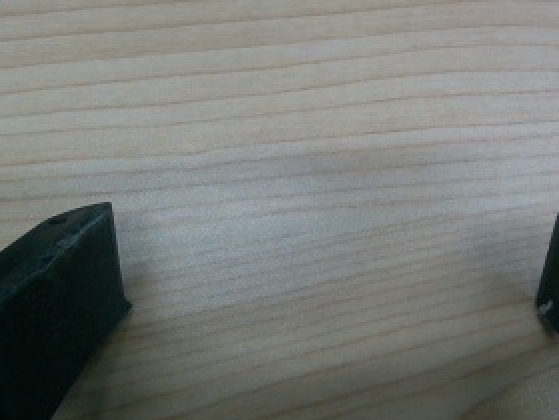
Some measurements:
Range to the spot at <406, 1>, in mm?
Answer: 137 millimetres, roughly.
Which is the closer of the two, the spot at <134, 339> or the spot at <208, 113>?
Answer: The spot at <134, 339>, by the look of it.
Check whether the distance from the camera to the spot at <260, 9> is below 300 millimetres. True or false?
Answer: true
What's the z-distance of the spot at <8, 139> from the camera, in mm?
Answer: The depth is 120 millimetres.
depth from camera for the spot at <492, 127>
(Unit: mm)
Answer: 118 millimetres from the camera.
